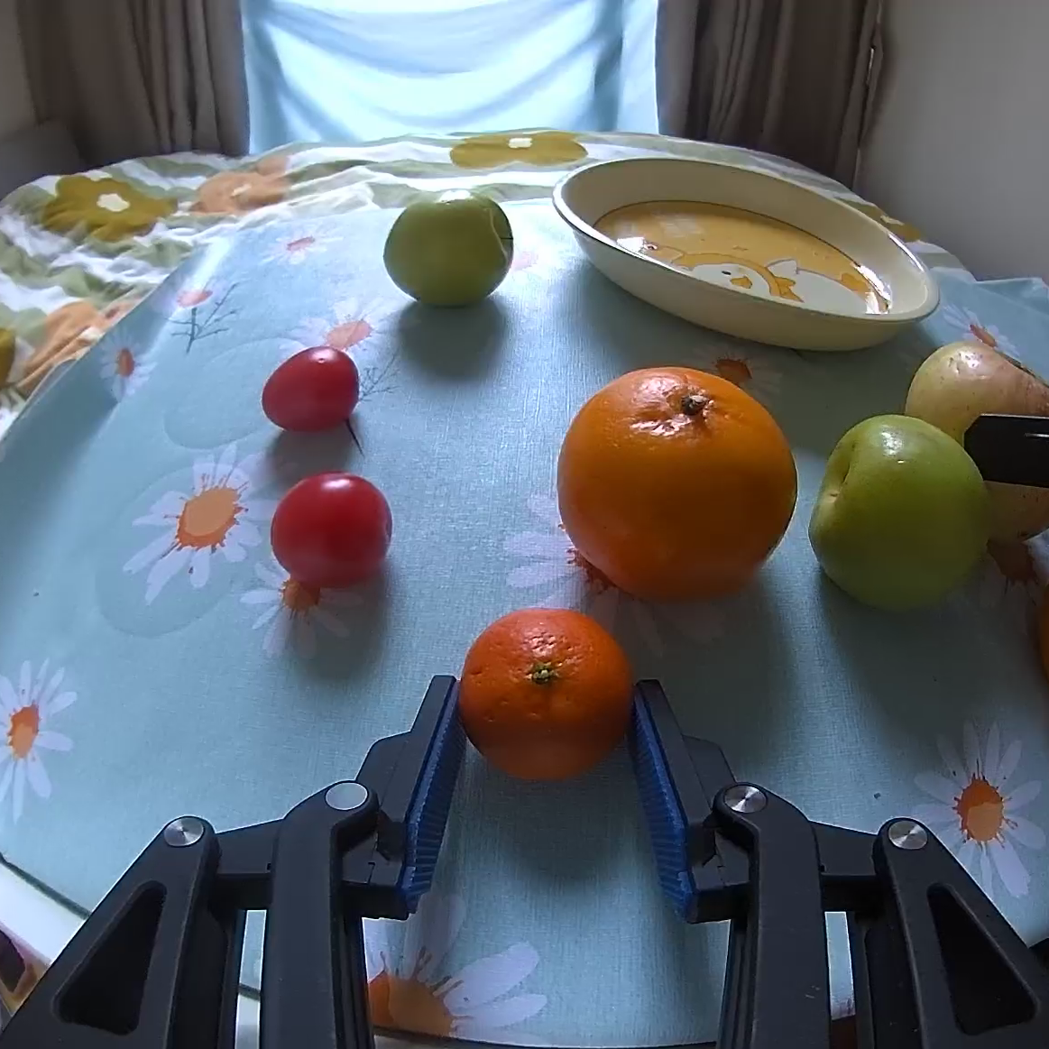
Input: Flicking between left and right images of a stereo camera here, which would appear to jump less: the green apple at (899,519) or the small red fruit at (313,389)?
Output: the small red fruit
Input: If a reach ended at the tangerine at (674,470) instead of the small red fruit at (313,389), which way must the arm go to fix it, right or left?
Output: left
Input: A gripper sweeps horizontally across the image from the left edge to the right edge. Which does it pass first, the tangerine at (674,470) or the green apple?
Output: the tangerine
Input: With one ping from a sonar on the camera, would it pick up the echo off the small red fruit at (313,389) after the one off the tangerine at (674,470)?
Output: yes
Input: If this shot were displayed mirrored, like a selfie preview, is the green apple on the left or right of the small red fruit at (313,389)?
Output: left
